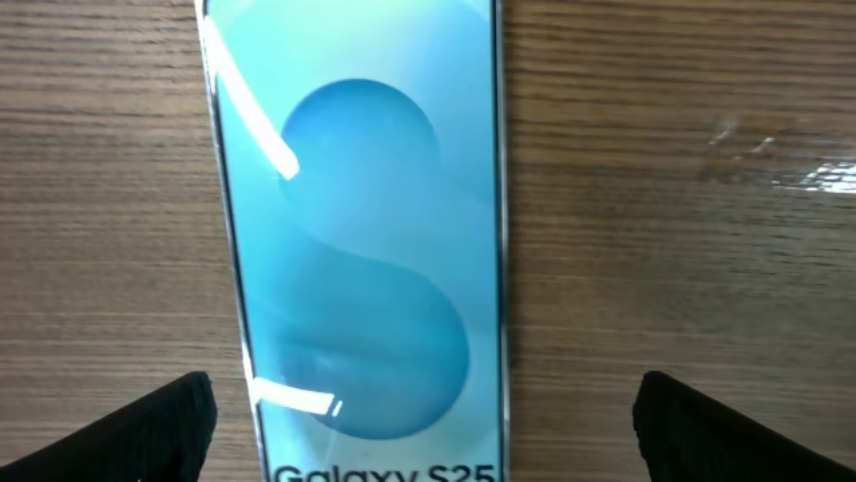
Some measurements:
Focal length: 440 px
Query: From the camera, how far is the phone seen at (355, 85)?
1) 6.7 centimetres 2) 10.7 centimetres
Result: 2) 10.7 centimetres
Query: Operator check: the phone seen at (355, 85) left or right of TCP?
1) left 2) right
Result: 1) left
